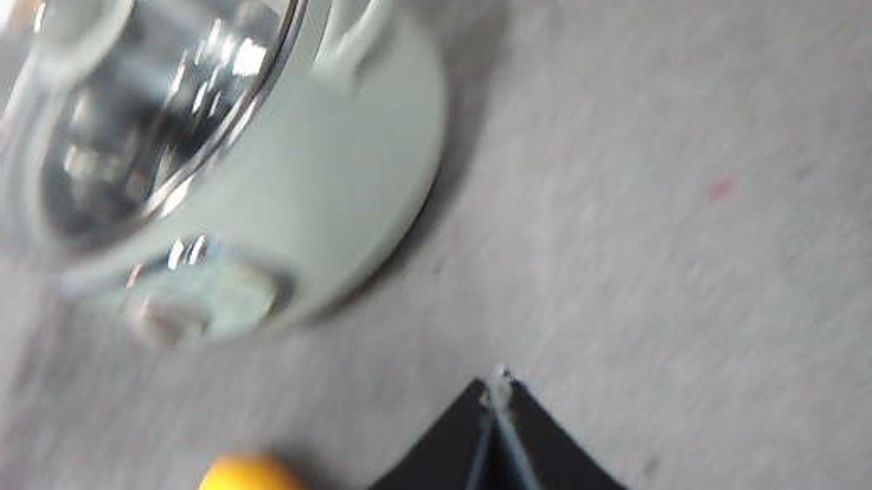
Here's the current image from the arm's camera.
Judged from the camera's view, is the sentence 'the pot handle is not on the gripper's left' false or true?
False
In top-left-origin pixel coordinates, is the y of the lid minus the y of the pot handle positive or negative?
Positive
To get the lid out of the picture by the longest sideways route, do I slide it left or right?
Right
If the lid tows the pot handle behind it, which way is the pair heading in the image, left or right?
Left
